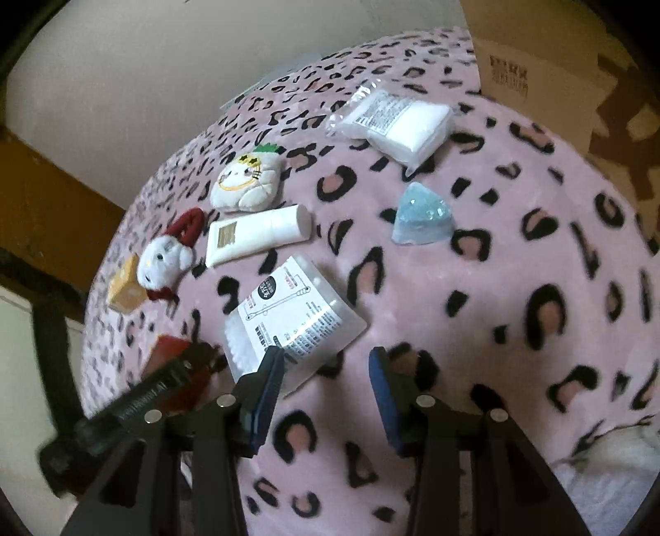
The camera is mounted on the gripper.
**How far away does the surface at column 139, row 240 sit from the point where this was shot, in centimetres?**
That's 37.9 centimetres.

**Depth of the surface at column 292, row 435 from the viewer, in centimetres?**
It's roughly 13.9 centimetres from the lens.

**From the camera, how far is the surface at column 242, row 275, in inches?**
It's roughly 8.2 inches from the lens.

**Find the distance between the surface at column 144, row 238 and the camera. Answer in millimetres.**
About 365 millimetres.

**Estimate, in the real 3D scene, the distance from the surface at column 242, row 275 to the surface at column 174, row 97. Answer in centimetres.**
That's roughly 129.0 centimetres.

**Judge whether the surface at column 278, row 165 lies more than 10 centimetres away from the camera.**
yes

